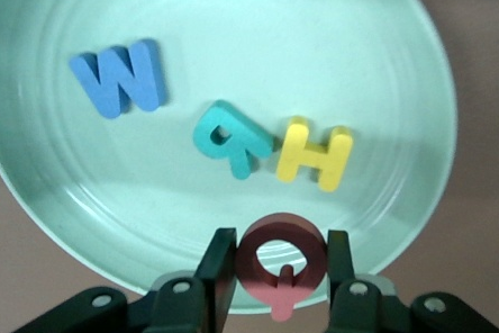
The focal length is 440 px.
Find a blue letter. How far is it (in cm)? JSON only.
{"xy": [118, 75], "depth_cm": 19.0}
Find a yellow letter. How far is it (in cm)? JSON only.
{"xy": [328, 159], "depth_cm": 19.9}
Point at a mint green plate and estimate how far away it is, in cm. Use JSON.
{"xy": [275, 12], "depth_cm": 18.0}
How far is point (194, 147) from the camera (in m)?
0.210
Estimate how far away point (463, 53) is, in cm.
18.8
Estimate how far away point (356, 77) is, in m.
0.190
